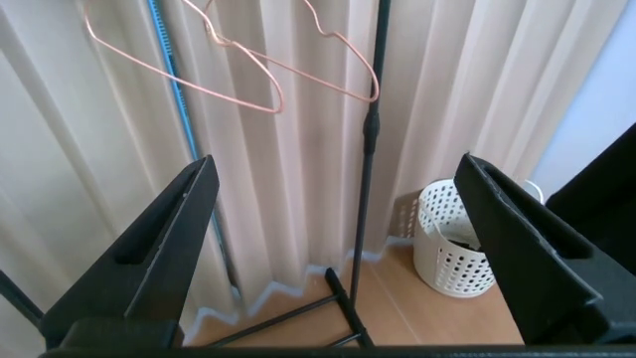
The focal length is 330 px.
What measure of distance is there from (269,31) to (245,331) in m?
1.005

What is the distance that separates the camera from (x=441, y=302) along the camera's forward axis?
126.2 centimetres

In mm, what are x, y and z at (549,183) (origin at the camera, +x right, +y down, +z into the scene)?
(1040, 24, 1441)

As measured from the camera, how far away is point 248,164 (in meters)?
0.912

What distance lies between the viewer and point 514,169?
1.425 m

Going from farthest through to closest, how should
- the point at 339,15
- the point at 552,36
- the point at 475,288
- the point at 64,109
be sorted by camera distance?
the point at 475,288, the point at 552,36, the point at 339,15, the point at 64,109

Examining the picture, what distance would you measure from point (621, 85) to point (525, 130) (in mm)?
307

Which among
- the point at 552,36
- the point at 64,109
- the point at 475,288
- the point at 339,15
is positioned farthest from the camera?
the point at 475,288

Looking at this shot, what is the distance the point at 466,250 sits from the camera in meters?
1.050

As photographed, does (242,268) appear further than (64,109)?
Yes

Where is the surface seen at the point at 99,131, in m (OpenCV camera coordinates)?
(-0.446, -0.096, 0.673)

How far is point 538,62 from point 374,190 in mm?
678

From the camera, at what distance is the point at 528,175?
148.7 centimetres

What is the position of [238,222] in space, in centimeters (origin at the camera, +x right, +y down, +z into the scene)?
(-22.3, 12.9, 96.0)

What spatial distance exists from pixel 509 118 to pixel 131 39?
1202mm

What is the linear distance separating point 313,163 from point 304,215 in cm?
22.2

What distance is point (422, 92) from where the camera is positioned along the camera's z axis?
986mm

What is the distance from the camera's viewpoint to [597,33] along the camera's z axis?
1.085 metres

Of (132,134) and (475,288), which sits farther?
(475,288)

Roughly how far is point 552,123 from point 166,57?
1.413 metres

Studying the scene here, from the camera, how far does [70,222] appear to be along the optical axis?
787 millimetres

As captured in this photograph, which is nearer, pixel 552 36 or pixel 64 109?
pixel 64 109

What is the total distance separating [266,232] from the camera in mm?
1091
